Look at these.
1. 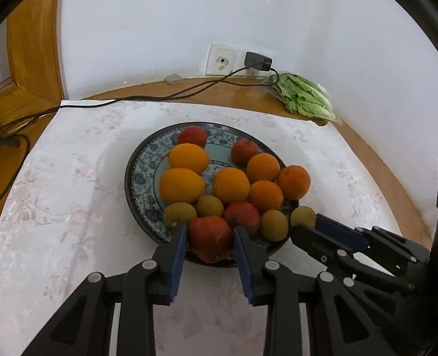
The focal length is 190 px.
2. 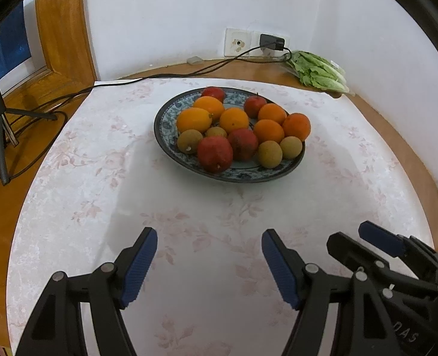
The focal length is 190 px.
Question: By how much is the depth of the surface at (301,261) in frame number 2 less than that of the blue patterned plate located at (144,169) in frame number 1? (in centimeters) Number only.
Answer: 9.2

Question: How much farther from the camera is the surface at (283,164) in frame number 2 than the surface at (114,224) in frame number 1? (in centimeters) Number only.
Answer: 4.4

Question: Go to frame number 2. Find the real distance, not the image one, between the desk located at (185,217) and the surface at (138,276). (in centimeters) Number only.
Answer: 7.4

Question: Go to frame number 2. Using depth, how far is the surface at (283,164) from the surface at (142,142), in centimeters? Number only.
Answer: 15.6

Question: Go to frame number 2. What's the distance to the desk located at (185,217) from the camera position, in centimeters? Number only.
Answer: 14.6

